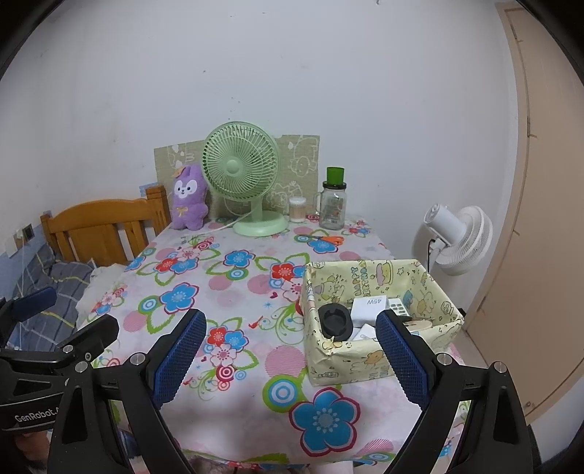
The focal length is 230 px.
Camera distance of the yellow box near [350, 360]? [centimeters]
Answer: ~21 centimetres
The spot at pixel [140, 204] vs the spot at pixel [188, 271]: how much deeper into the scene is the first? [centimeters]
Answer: ~22 centimetres
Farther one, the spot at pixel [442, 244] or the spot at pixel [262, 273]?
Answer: the spot at pixel [442, 244]
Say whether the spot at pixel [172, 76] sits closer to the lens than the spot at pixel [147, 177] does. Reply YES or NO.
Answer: YES
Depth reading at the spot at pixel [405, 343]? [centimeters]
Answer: ~8 centimetres
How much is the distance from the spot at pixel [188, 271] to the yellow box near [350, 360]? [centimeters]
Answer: ~41 centimetres
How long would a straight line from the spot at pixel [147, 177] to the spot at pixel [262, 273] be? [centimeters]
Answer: ~62 centimetres
